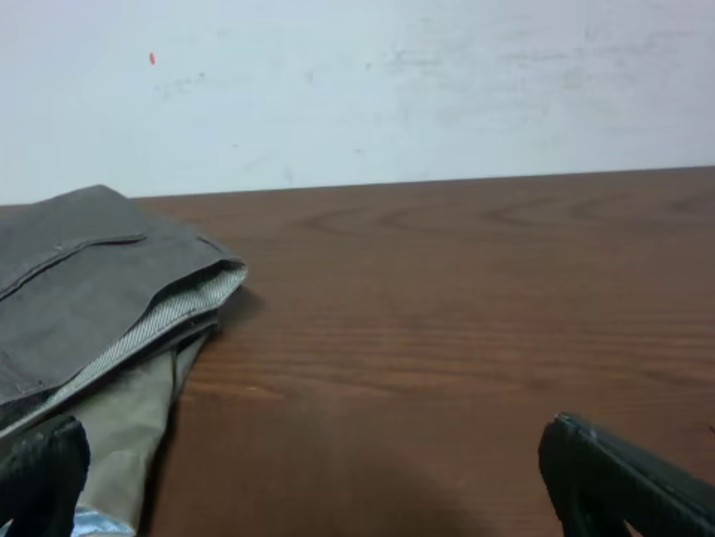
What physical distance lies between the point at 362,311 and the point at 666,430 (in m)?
0.214

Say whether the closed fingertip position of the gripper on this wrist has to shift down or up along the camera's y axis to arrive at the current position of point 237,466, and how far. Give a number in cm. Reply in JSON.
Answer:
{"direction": "down", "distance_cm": 8.1}

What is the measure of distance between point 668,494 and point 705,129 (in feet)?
2.223

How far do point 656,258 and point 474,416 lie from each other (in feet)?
0.877

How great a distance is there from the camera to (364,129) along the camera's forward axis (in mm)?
578

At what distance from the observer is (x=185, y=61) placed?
20.72 inches

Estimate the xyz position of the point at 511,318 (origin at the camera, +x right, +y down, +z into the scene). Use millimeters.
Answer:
(119, 39, 389)

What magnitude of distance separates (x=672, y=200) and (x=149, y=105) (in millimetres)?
600

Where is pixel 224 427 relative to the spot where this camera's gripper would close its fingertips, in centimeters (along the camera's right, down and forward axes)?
(-7.6, 6.7, 20.5)

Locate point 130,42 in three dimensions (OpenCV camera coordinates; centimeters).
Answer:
(-25.1, -24.9, 51.2)

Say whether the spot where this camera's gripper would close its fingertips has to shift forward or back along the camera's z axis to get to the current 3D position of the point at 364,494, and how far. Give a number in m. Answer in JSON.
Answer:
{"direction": "forward", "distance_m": 0.168}

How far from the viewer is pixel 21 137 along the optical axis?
0.559 m

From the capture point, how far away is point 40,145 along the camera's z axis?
22.24 inches

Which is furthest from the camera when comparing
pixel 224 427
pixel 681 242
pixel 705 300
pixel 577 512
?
pixel 681 242

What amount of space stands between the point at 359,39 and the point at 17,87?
0.400 metres

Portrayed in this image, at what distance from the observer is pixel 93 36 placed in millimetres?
506

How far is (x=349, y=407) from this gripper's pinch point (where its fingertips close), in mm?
226

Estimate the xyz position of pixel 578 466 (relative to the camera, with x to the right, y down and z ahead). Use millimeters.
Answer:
(38, 34, 87)

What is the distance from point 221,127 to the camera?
56.7 centimetres

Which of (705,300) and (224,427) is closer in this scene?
(224,427)

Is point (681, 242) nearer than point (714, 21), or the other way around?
point (681, 242)

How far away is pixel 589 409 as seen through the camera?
0.313 meters

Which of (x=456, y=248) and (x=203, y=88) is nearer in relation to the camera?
(x=456, y=248)

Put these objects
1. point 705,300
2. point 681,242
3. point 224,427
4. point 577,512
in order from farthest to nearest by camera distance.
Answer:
point 681,242 > point 705,300 > point 224,427 > point 577,512

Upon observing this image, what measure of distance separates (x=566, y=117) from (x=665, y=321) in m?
0.296

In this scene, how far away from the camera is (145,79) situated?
0.533 metres

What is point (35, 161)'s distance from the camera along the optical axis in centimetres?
57.6
